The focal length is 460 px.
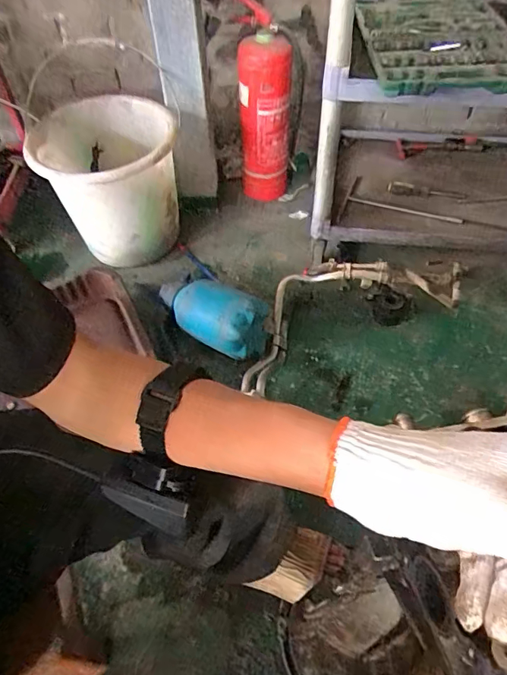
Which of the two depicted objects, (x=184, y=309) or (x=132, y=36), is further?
(x=132, y=36)

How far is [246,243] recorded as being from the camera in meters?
1.211

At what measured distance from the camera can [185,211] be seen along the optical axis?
1.252 metres

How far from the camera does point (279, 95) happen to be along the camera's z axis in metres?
1.074

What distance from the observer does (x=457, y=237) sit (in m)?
1.037

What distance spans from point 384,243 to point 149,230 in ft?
1.837

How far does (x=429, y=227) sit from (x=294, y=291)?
1.130 feet

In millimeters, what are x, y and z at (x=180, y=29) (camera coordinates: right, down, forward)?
(-147, -619, 921)

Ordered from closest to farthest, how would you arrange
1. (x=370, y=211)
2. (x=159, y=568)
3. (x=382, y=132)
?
(x=159, y=568) → (x=370, y=211) → (x=382, y=132)

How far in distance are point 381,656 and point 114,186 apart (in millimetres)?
886

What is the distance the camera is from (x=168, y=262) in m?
1.208

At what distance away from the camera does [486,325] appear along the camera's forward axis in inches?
40.65

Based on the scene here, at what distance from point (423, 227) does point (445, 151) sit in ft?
1.015

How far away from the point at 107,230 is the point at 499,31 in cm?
88.1

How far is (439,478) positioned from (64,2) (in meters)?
1.288

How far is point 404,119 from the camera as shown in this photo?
1289 mm

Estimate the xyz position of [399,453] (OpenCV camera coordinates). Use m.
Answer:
(0.072, 0.057, 0.226)

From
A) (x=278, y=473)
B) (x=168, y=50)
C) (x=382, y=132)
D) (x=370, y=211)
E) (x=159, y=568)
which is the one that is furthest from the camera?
(x=382, y=132)

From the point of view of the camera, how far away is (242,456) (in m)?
0.279

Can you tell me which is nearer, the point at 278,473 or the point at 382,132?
the point at 278,473

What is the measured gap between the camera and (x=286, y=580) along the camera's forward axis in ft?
2.205

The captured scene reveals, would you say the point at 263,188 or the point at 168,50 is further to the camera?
the point at 263,188

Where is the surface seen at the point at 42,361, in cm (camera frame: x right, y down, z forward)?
(-14.9, 1.7, 32.4)
